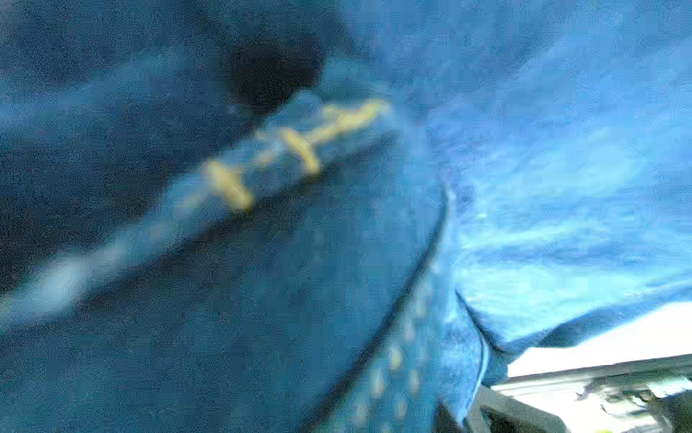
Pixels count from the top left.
measured depth of the spot at pixel (580, 234) ... 3 in
the spot at pixel (566, 389) vs the spot at pixel (289, 371) nearer ... the spot at pixel (289, 371)
straight-line distance the spot at pixel (289, 371) to the spot at pixel (548, 222) ... 3 in
range to the spot at pixel (563, 252) ... 3 in
the spot at pixel (415, 36) distance from lens ... 2 in
